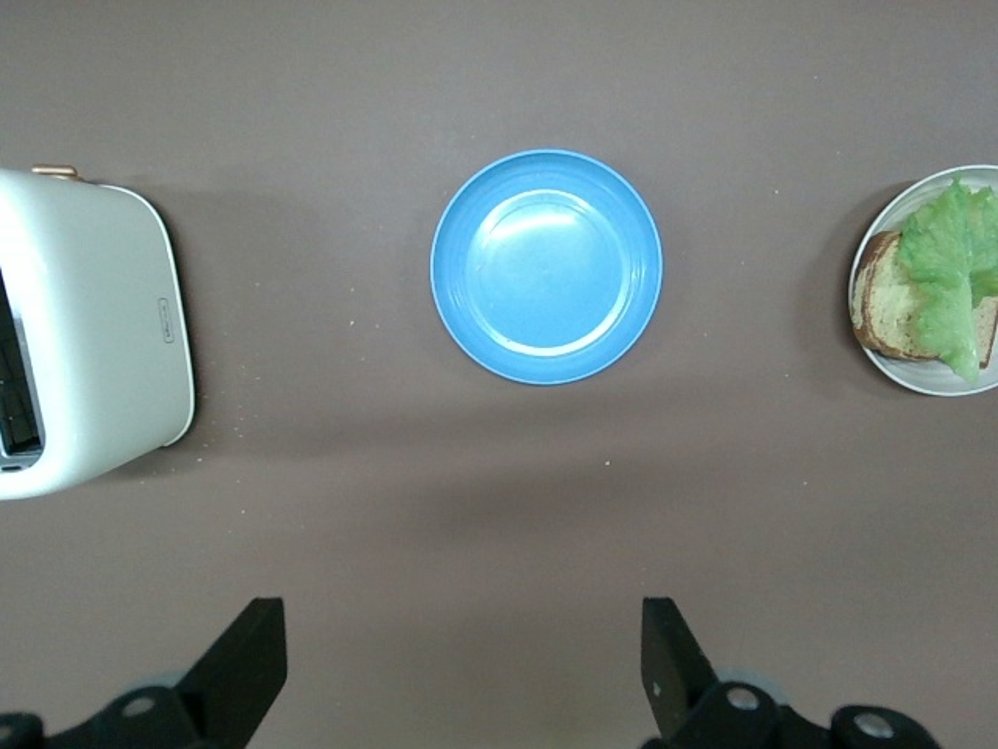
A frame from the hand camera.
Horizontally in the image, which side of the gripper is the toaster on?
Left.

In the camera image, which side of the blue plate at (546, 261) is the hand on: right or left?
Left.

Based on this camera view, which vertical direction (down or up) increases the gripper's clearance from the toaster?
Down.

